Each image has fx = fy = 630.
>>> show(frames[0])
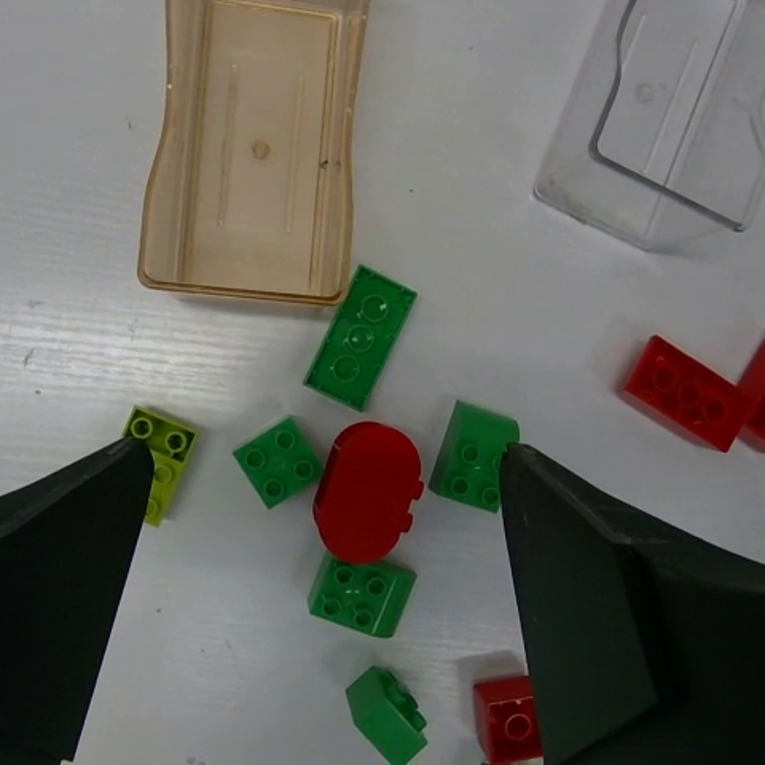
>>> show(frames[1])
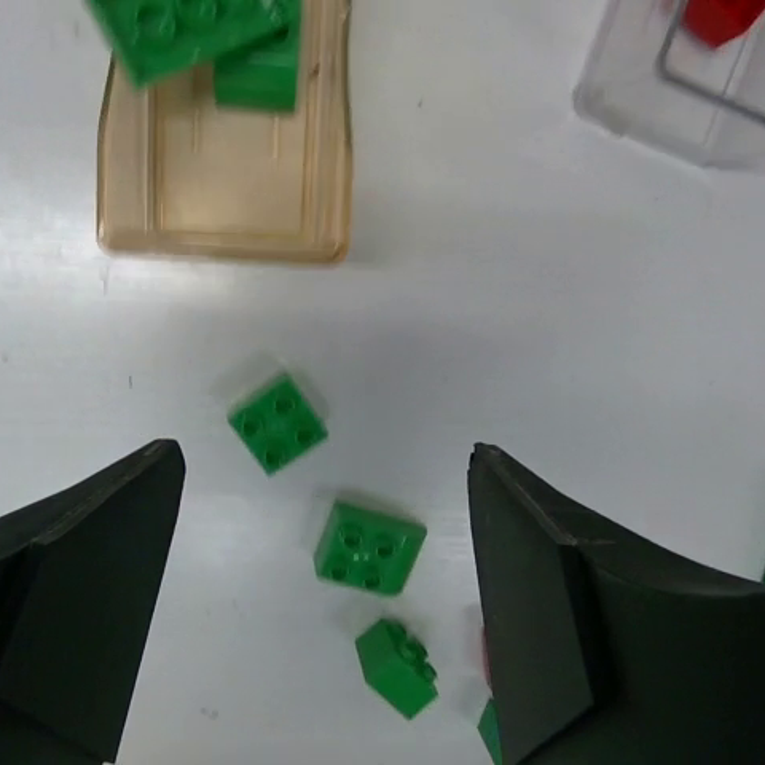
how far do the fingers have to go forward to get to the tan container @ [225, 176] 5.8 inches.
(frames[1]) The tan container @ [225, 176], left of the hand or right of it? Left.
